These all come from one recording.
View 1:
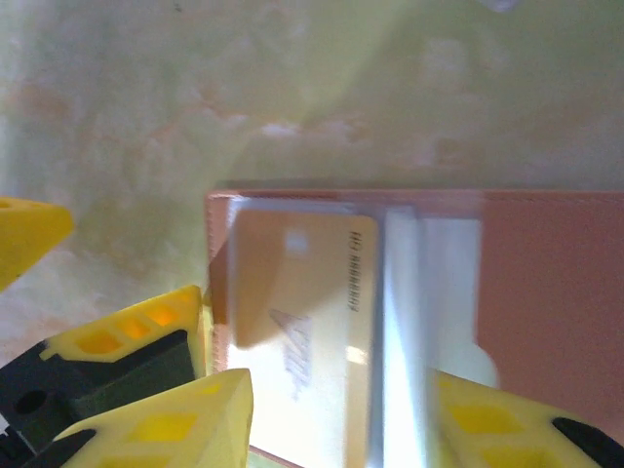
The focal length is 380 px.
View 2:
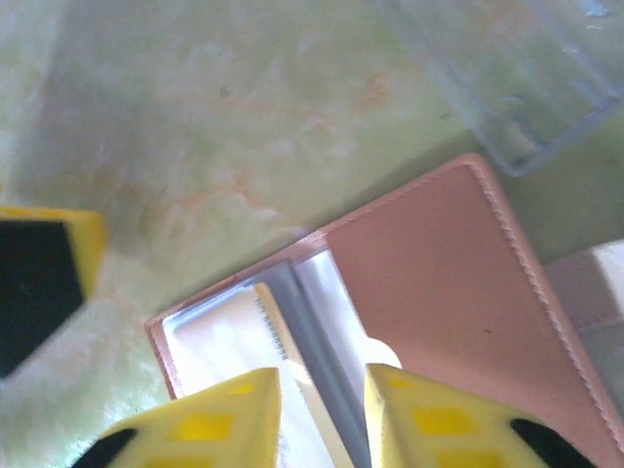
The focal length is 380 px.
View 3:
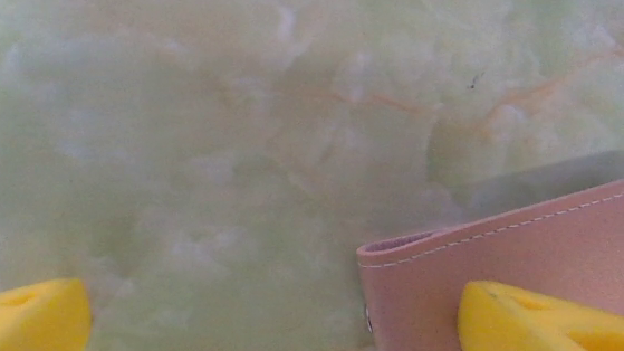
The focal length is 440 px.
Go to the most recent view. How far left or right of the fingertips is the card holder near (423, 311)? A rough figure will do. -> 3 cm right
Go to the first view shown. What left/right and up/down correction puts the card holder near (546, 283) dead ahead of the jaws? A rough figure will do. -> 6 cm right / 2 cm up
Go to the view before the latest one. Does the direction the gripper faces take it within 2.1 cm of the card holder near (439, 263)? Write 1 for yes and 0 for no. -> 0
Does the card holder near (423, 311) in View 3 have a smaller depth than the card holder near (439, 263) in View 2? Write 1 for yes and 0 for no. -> 1
